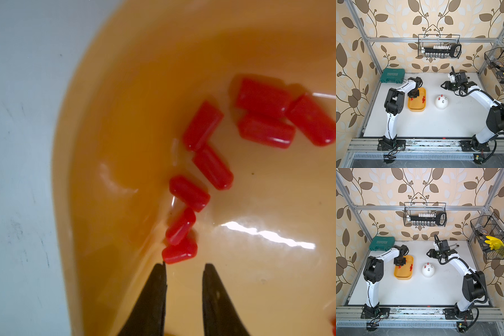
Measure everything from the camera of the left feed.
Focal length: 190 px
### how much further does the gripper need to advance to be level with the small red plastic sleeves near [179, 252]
2.3 cm ahead.

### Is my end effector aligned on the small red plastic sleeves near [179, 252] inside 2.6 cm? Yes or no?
Yes.

